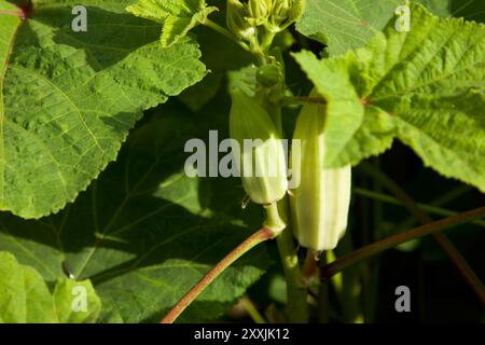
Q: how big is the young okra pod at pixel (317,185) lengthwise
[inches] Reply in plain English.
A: The length of the young okra pod at pixel (317,185) is about 3.0 in.
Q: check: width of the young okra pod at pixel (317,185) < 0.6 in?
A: no
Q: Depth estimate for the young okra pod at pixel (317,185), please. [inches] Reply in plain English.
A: The range from the camera to the young okra pod at pixel (317,185) is 25.4 in.
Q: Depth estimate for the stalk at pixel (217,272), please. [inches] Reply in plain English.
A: From the viewpoint of this photo, the stalk at pixel (217,272) is 26.0 in away.
